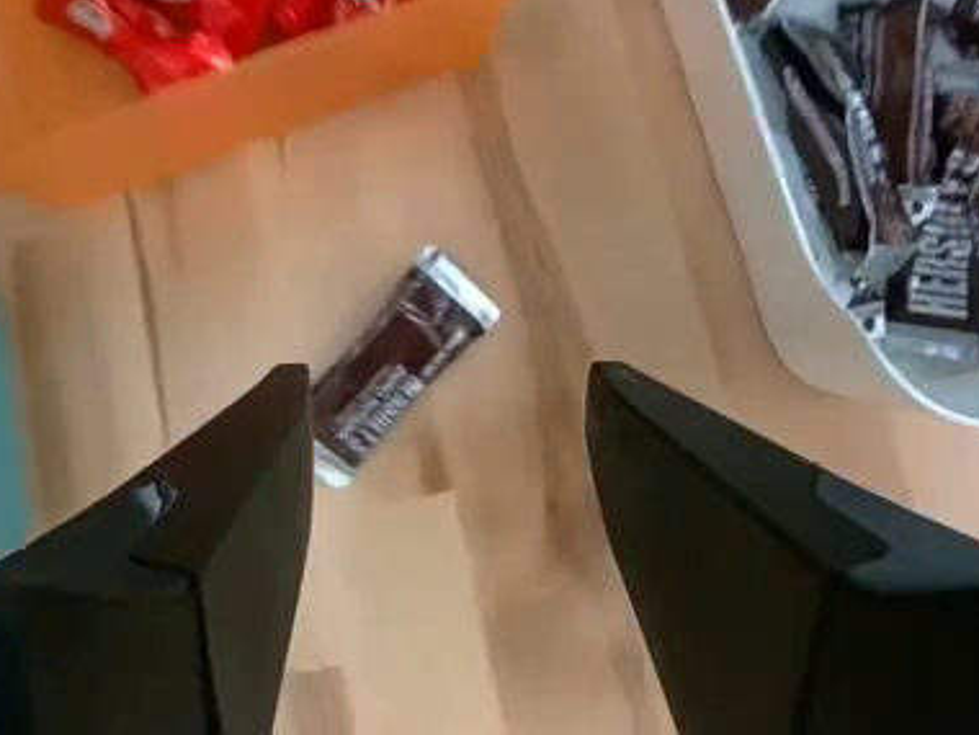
Lining the jaws up with the orange tray at pixel 16,112 requires a translation of 143 millimetres left and 3 millimetres up.
The depth of the orange tray at pixel 16,112 is 292 millimetres.
